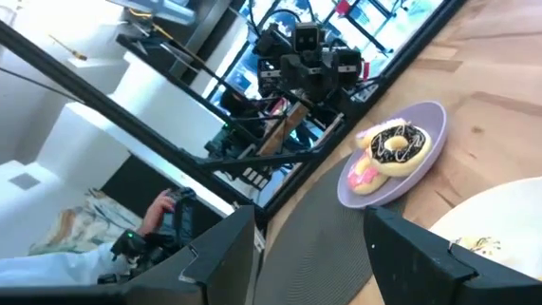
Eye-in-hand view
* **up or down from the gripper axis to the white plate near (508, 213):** down
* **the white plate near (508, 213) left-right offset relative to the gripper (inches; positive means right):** +6.8
